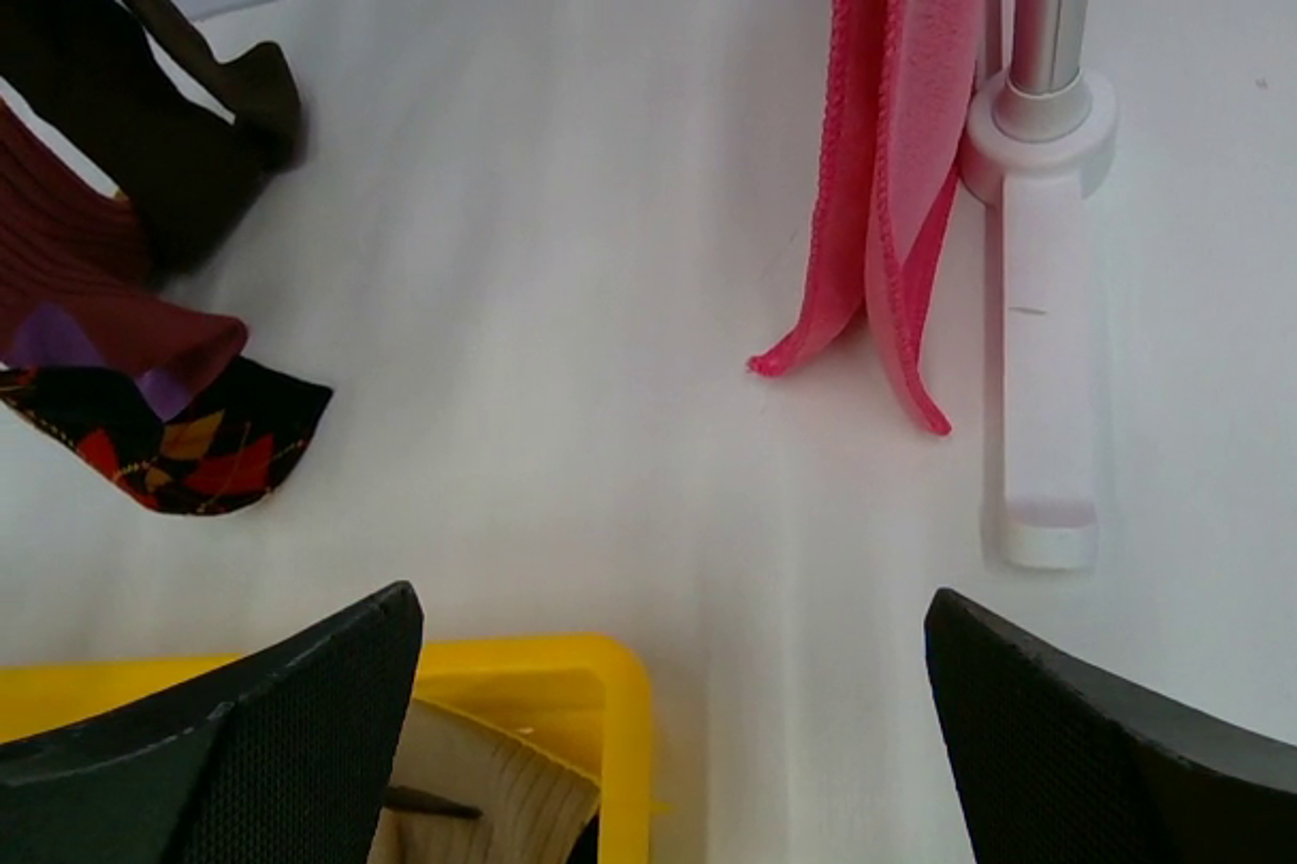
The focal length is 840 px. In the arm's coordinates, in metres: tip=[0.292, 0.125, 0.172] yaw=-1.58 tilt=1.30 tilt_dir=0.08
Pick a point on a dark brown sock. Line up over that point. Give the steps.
Dark brown sock: at (77, 58)
Spot straight below the gripper: (808, 741)
Gap right in the picture ≈ -0.311 m
Gap up in the picture ≈ 0.307 m
Picture right, in the arm's axes = (cos(yaw), sin(yaw)) = (cos(-1.58), sin(-1.58)) = (-0.009, -1.000)
Picture up, in the arm's axes = (-sin(yaw), cos(yaw)) = (1.000, -0.009)
Move = gap right × picture right + gap up × picture up = -0.311 × (-0.009, -1.000) + 0.307 × (1.000, -0.009) = (0.310, 0.308) m
Target = tip + move = (0.292, 0.125) + (0.310, 0.308) = (0.602, 0.433) m
Distance to move = √(0.310² + 0.308²) = 0.437 m
Already lined up (within 0.02 m)? 0.437 ≥ 0.02, so no
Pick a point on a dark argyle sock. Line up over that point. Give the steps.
Dark argyle sock: at (229, 449)
Spot straight below the gripper: (808, 741)
Gap right in the picture ≈ -0.237 m
Gap up in the picture ≈ 0.125 m
Picture right, in the arm's axes = (cos(yaw), sin(yaw)) = (cos(-1.58), sin(-1.58)) = (-0.009, -1.000)
Picture up, in the arm's axes = (-sin(yaw), cos(yaw)) = (1.000, -0.009)
Move = gap right × picture right + gap up × picture up = -0.237 × (-0.009, -1.000) + 0.125 × (1.000, -0.009) = (0.127, 0.236) m
Target = tip + move = (0.292, 0.125) + (0.127, 0.236) = (0.419, 0.361) m
Distance to move = √(0.127² + 0.236²) = 0.268 m
Already lined up (within 0.02 m)? 0.268 ≥ 0.02, so no
